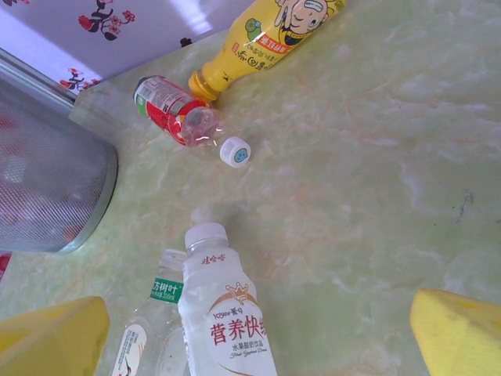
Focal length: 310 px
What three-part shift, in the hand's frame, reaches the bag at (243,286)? No bag visible.
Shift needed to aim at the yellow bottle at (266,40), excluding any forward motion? Right by 1.3 cm, up by 8.0 cm.
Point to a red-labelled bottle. (173,110)
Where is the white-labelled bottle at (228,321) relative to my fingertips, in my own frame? Left by 2.0 cm, down by 11.0 cm, forward by 9.3 cm.
